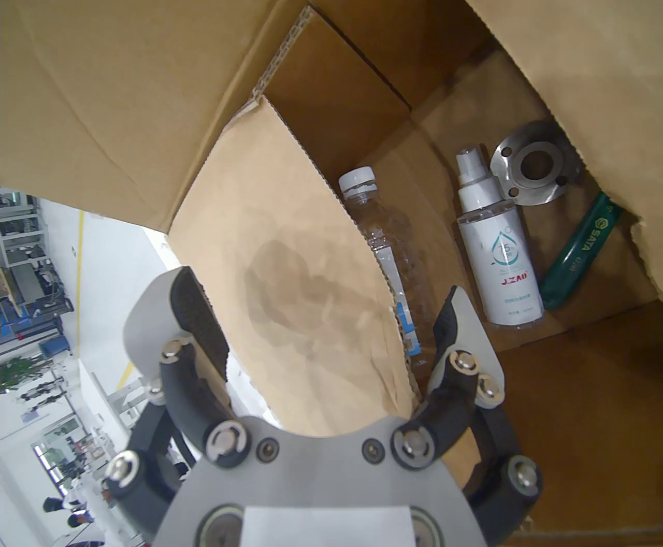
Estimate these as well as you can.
The green tool handle stays where it is. Does the box @ [344, 96] need to be moved left or right to reach it?
=> right
To bring the white spray bottle to the box @ [344, 96], should the robot move it toward the left or the right side of the image?
=> left
To land on the box @ [344, 96], should the white spray bottle move up or down on screen?
=> up
